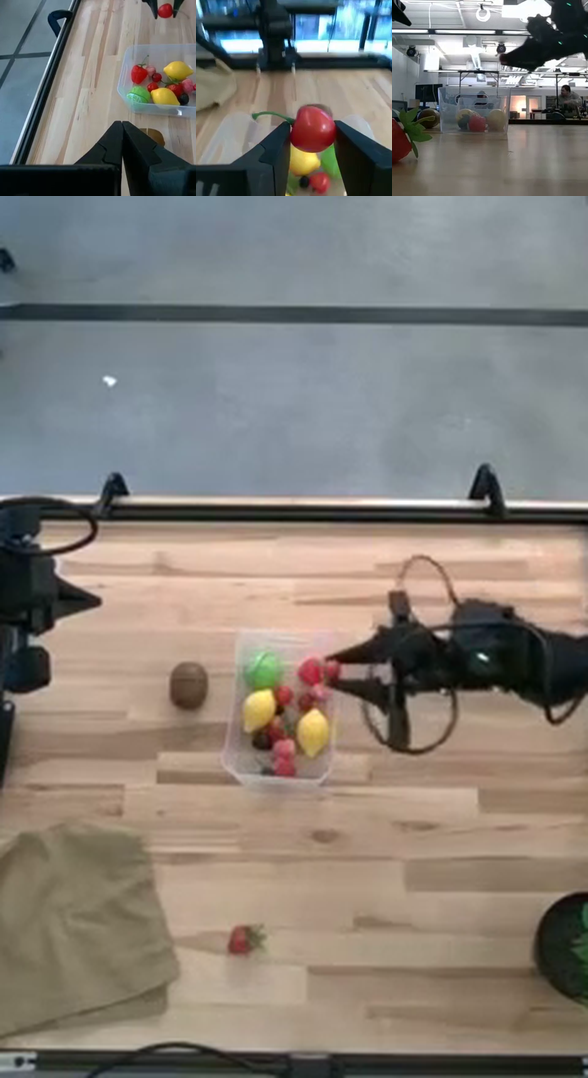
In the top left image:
Question: tool tip to the green fruit at column 139, row 93, distance please
a: 51.4 centimetres b: 29.2 centimetres c: 16.6 centimetres
Answer: b

